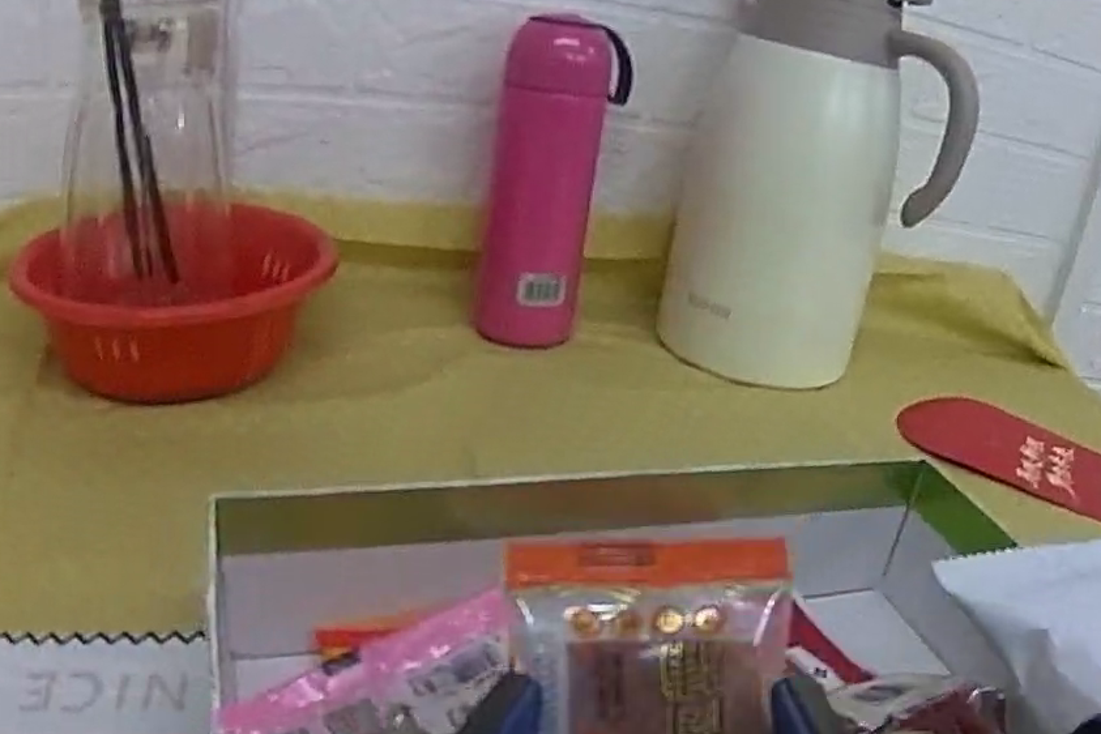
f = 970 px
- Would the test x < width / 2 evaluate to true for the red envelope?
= no
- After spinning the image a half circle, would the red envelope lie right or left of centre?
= left
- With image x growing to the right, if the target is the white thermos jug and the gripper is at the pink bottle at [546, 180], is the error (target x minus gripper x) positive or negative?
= positive
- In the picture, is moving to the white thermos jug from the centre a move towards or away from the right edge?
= towards
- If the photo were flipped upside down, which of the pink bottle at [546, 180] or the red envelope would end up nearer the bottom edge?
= the pink bottle
